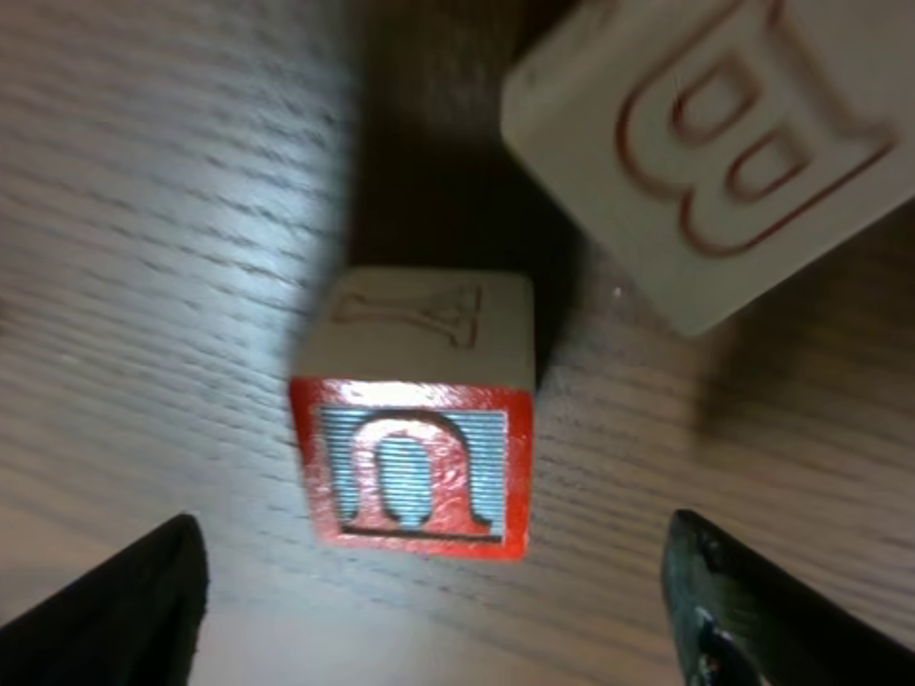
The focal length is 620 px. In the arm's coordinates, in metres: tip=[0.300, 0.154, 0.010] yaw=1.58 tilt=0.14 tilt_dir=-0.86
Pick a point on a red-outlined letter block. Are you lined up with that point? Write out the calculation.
Red-outlined letter block: pixel (414, 372)
Going straight down, the gripper lands at: (437, 459)
Error right in the image ≈ -0.001 m
Error up in the image ≈ 0.038 m
Image right, in the arm's axes = (cos(yaw), sin(yaw)) = (cos(1.58), sin(1.58)) = (-0.009, 1.000)
Image up, in the arm's axes = (-sin(yaw), cos(yaw)) = (-1.000, -0.009)
Move = error right * image right + error up * image up = -0.001 * (-0.009, 1.000) + 0.038 * (-1.000, -0.009) = (-0.038, -0.001) m
Goal = tip + move = (0.300, 0.154) + (-0.038, -0.001) = (0.262, 0.153) m
Length of the move = sqrt((-0.038)^2 + (-0.001)^2) = 0.038 m
Lined up (within 0.02 m)? 0.038 >= 0.02, so no
